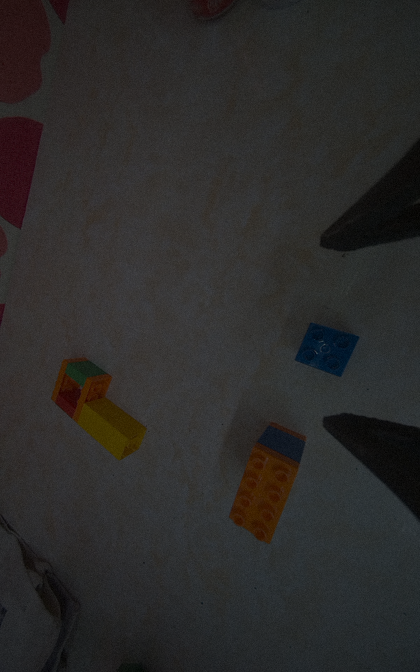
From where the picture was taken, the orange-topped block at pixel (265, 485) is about 0.175 m away.
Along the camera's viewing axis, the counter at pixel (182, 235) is 0.275 m out.
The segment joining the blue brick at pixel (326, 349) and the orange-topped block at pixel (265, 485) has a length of 0.110 m.
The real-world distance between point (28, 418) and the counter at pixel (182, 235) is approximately 0.403 m.
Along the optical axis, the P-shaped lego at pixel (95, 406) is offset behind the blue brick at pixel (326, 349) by 0.133 m.
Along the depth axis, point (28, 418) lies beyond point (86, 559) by 0.071 m.
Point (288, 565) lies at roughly 0.222 m from the camera.
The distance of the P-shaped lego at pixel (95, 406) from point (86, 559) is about 0.244 m.
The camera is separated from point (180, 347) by 0.276 m.
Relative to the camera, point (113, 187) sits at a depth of 0.326 m.
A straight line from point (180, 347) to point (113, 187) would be 0.241 m long.
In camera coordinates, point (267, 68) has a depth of 0.232 m.
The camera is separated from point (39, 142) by 0.430 m.
